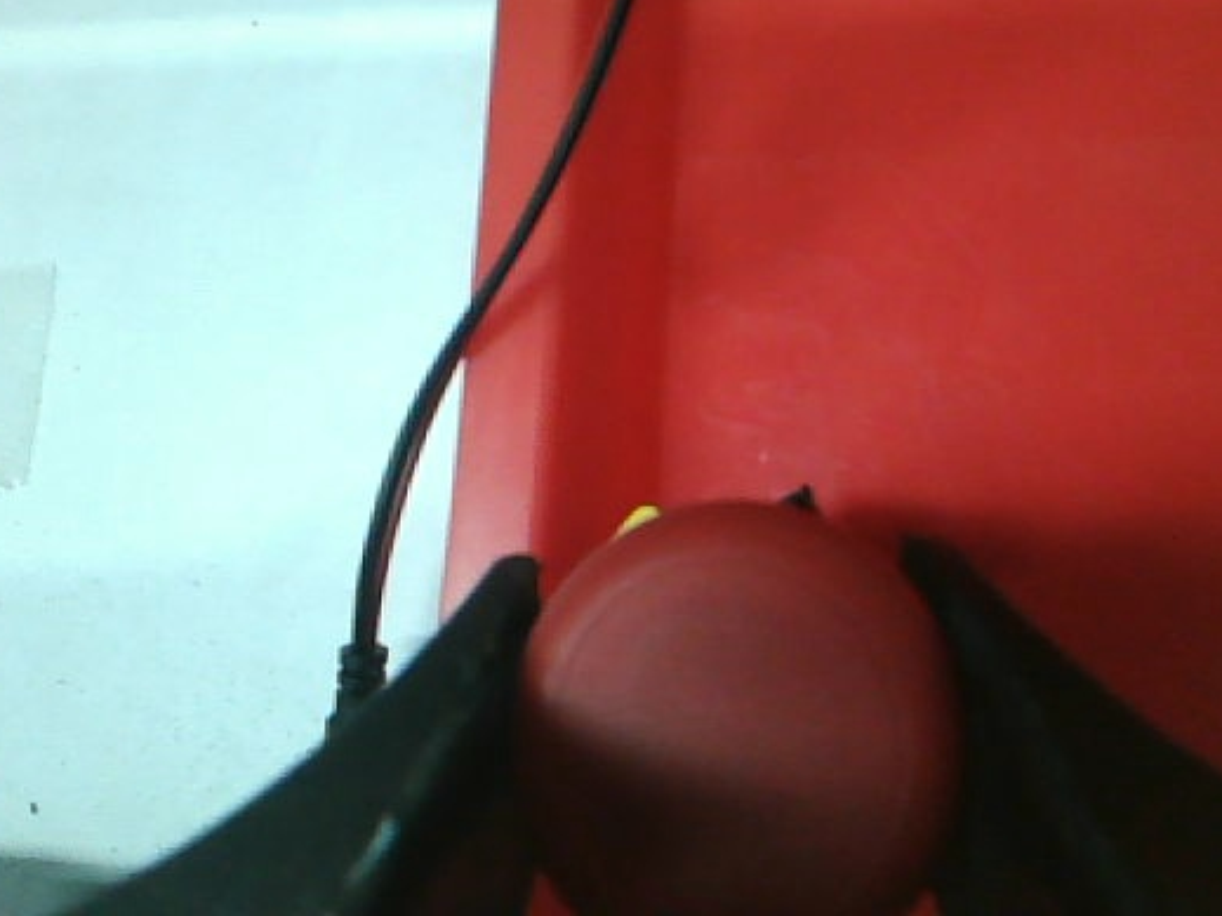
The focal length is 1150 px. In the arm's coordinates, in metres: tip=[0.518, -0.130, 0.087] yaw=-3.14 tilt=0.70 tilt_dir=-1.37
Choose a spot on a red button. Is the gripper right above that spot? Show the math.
Red button: pixel (740, 705)
Going straight down, the gripper lands at: (734, 638)
Error right in the image ≈ 0.004 m
Error up in the image ≈ -0.006 m
Image right, in the arm's axes = (cos(yaw), sin(yaw)) = (cos(-3.14), sin(-3.14)) = (-1.000, -0.002)
Image up, in the arm's axes = (-sin(yaw), cos(yaw)) = (0.002, -1.000)
Move = error right · image right + error up · image up = 0.004 · (-1.000, -0.002) + (-0.006) · (0.002, -1.000) = (-0.004, 0.006) m
Target = tip + move = (0.518, -0.130) + (-0.004, 0.006) = (0.514, -0.124) m
Distance to move = √((-0.004)² + 0.006²) = 0.007 m
Lined up (within 0.02 m)? 0.007 < 0.02, so yes
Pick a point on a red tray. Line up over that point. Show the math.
Red tray: pixel (1096, 257)
Going straight down, the gripper lands at: (734, 638)
Error right in the image ≈ 0.050 m
Error up in the image ≈ 0.060 m
Image right, in the arm's axes = (cos(yaw), sin(yaw)) = (cos(-3.14), sin(-3.14)) = (-1.000, -0.002)
Image up, in the arm's axes = (-sin(yaw), cos(yaw)) = (0.002, -1.000)
Move = error right · image right + error up · image up = 0.050 · (-1.000, -0.002) + 0.060 · (0.002, -1.000) = (-0.050, -0.060) m
Target = tip + move = (0.518, -0.130) + (-0.050, -0.060) = (0.468, -0.190) m
Distance to move = √((-0.050)² + (-0.060)²) = 0.078 m
Already lined up (within 0.02 m)? 0.078 ≥ 0.02, so no
